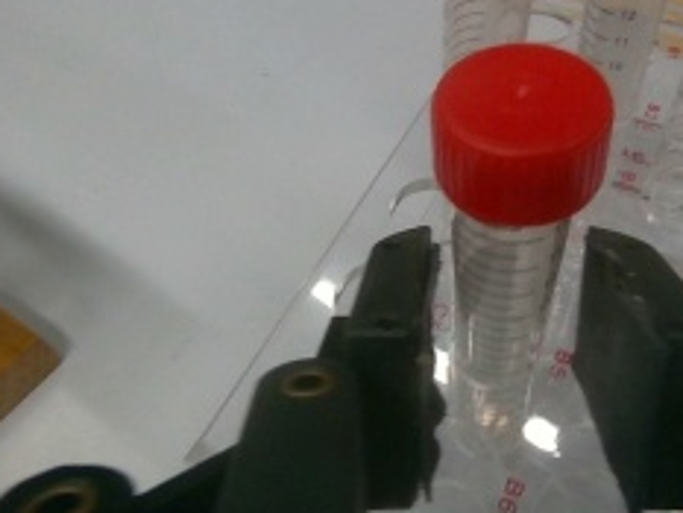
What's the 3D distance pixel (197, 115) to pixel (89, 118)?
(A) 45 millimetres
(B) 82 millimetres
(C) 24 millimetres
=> A
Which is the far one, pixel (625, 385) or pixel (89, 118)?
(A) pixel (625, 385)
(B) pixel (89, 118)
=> B
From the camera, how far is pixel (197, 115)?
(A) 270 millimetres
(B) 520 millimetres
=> A
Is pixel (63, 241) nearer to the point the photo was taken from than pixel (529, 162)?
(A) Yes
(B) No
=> B
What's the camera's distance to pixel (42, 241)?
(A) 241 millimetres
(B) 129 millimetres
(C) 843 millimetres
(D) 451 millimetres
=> A
